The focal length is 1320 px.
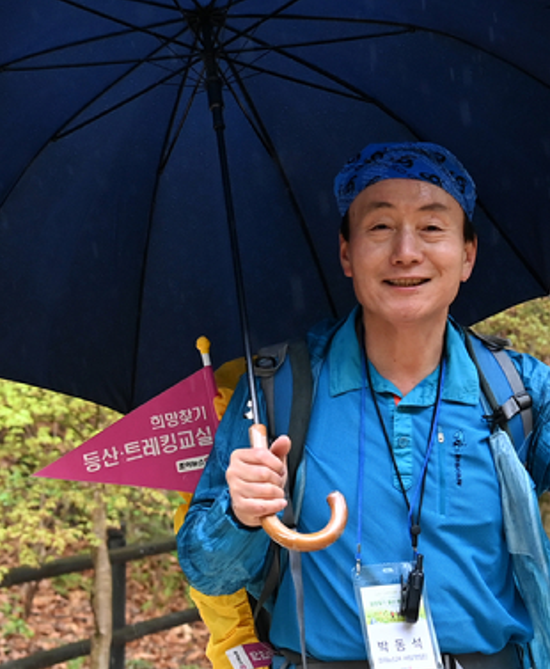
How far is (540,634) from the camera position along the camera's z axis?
91.3 inches

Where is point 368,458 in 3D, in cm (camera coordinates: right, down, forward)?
(17, 22, 235)

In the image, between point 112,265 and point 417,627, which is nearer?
point 417,627

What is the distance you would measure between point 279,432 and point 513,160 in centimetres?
84

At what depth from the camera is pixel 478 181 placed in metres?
2.84

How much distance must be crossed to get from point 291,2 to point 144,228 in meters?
0.66

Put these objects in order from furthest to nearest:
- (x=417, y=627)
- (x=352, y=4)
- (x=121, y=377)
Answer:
(x=121, y=377) → (x=352, y=4) → (x=417, y=627)

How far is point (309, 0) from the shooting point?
262 centimetres

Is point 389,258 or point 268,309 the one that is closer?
point 389,258

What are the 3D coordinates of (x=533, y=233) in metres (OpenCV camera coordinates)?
(0.57, -0.22, 2.89)

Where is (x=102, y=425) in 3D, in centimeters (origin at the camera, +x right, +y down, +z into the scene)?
(-105, 55, 819)

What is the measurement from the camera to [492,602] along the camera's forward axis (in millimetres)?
2282

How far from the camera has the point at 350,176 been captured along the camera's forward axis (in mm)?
2522

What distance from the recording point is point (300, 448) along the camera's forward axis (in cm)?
236

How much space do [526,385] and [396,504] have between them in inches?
14.1

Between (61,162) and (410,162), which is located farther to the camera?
(61,162)

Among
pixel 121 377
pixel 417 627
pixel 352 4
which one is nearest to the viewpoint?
pixel 417 627

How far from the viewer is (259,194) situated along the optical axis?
300 centimetres

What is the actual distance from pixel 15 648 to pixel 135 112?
801 centimetres

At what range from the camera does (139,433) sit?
2.97 m

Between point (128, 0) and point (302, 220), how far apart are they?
664mm

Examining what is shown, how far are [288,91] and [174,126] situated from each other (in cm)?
27

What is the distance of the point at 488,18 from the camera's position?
8.28ft
